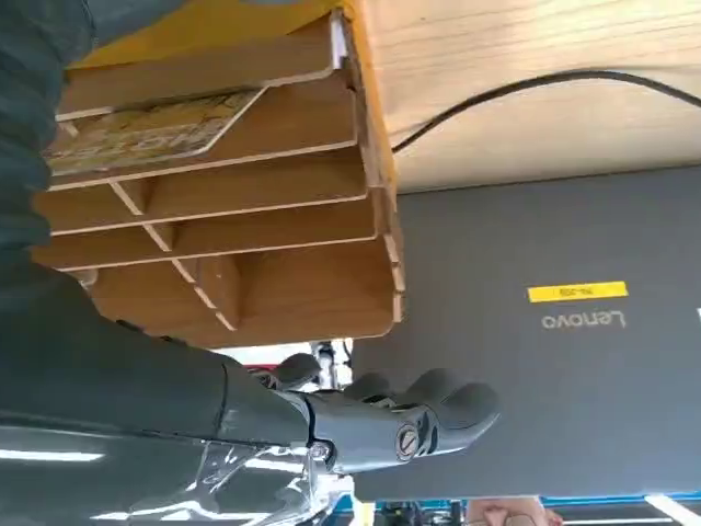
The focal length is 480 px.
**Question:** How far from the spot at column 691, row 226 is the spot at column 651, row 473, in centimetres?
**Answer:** 19.3 cm

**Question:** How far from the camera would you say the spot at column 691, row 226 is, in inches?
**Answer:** 14.2 in

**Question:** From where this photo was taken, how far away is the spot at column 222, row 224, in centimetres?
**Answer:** 23.2 cm

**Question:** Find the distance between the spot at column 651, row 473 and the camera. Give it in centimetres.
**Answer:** 29.7 cm

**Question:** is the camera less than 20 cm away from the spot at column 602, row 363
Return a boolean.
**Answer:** False

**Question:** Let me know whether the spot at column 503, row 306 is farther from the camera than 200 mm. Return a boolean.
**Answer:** True

